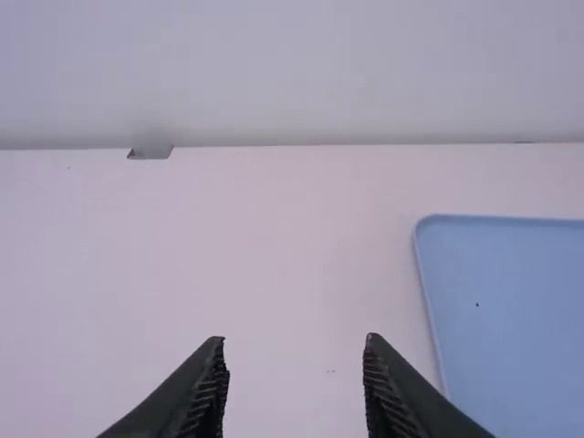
[request] Of the surface at (368,320) and the surface at (45,182), which has the smaller depth?
[reply] I'd say the surface at (368,320).
[request] Determine whether the surface at (275,52) is positioned at a distance of less than 30 centimetres from the camera. Answer yes or no.
[reply] no
[request] Which of the surface at (475,250) and the surface at (216,131) is at the greater distance from the camera?
[reply] That would be the surface at (216,131).
[request] The surface at (63,171) — depth?
[reply] Estimated at 52.0 centimetres.
